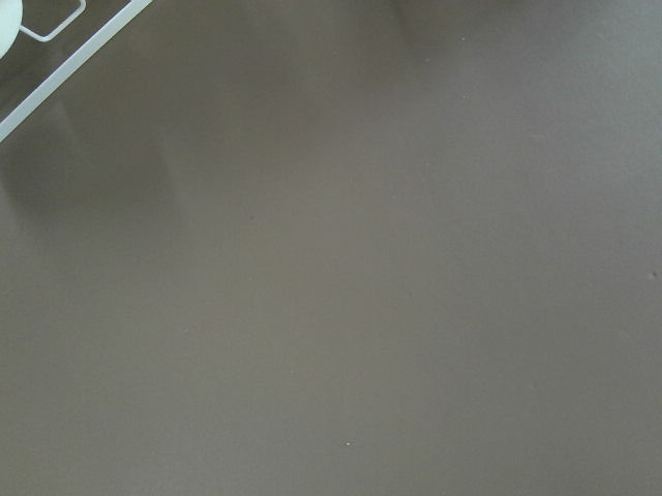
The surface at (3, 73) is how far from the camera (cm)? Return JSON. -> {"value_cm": 35.5}
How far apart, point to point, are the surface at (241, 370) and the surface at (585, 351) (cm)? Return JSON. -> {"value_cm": 25.9}
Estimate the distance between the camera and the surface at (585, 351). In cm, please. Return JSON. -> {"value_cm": 36.1}
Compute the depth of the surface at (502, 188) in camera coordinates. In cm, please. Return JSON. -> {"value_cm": 36.2}
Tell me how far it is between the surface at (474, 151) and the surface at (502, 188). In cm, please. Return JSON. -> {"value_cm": 3.5}
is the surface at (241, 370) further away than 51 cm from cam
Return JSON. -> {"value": false}
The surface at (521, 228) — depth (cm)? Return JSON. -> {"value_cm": 36.1}
